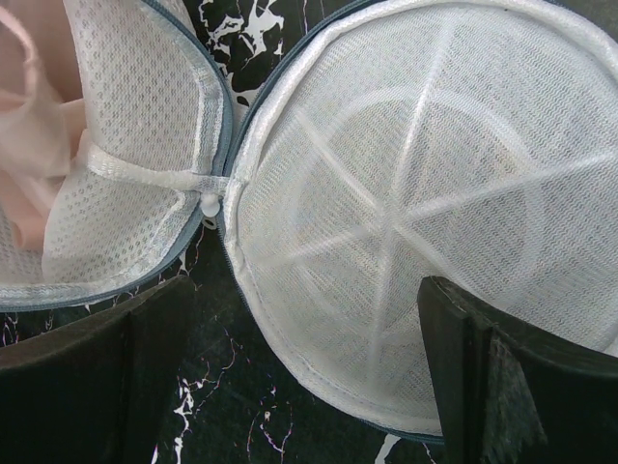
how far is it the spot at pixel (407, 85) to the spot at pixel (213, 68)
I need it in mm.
72 millimetres

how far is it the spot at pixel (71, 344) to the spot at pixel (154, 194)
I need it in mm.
93 millimetres

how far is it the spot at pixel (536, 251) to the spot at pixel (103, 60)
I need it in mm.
153 millimetres

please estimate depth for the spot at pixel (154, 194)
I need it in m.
0.168 metres

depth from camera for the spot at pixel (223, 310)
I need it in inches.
8.1 inches

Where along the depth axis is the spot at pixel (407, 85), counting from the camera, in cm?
14.7 centimetres

